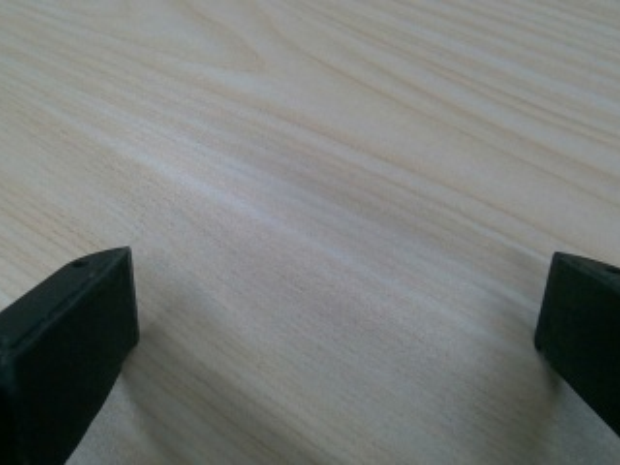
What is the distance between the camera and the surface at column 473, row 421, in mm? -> I'd say 90 mm.
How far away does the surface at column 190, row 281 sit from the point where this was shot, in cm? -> 10.2 cm or so.
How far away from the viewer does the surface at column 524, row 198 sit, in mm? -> I'd estimate 116 mm.
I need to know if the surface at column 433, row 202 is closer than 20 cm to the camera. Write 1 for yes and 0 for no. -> 1
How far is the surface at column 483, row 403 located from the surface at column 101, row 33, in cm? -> My estimate is 16.1 cm.
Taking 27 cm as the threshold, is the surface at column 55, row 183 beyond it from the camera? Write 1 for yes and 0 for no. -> 0
